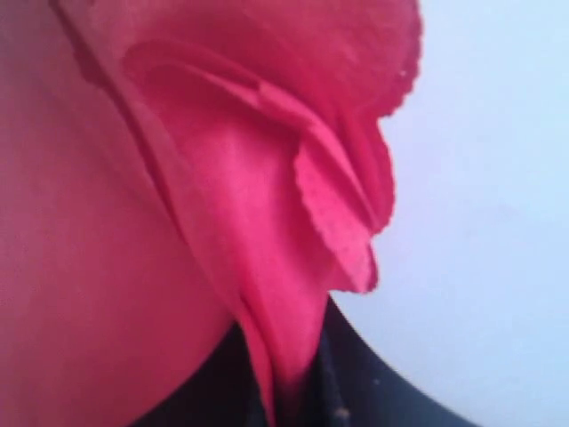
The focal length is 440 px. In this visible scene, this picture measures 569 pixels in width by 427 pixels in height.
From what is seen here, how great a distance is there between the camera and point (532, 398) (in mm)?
99

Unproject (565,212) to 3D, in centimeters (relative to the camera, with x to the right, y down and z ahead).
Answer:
(6.2, 0.3, 9.7)

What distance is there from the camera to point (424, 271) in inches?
4.35

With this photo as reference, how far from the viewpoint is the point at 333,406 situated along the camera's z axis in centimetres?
6.4

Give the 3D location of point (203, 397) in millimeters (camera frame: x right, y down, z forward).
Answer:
(-12, 31, 68)

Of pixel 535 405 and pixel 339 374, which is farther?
pixel 535 405

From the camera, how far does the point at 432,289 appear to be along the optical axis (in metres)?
0.110

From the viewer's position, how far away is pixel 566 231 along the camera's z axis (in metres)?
0.097

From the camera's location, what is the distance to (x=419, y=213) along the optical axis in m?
0.111

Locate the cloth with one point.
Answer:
[249, 223]

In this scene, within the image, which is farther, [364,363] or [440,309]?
[440,309]

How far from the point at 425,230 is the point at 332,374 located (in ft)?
0.164

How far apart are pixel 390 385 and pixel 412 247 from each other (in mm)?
46

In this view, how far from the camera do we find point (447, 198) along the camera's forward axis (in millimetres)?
108

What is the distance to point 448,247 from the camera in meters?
0.108

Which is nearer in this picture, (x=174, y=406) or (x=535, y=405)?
(x=174, y=406)
